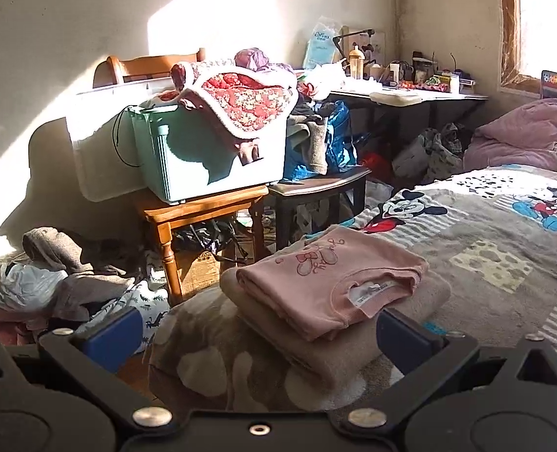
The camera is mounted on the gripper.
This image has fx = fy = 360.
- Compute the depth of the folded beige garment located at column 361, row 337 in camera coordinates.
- Approximately 38.0 cm
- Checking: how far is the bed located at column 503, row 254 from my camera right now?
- Approximately 62.6 cm
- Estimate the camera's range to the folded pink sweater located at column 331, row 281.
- Approximately 43.3 cm
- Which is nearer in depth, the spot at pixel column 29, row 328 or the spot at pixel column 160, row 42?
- The spot at pixel column 29, row 328
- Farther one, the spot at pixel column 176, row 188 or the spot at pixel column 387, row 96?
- The spot at pixel column 387, row 96
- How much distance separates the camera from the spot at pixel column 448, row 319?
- Approximately 46.8 cm
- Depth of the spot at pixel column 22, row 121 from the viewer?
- Approximately 99.3 cm
